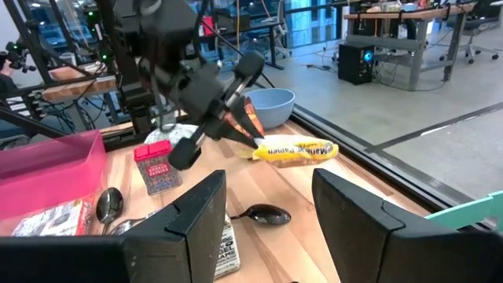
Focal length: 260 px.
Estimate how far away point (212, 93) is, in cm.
29.3
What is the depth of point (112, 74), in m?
1.532
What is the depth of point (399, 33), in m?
2.970
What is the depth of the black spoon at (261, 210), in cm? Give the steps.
Real size ≈ 2.9 cm
Edges: (260, 223), (262, 203)
Size in the image = √((262 - 260)² + (223 - 203)²) = 20 px
Depth = focal length · real size / size in the image = 260 · 2.9 / 20 = 37.7 cm
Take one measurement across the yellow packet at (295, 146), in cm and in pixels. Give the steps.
Real size ≈ 4.3 cm
Edges: (295, 135), (295, 165)
Size in the image = 165 - 135 = 30 px
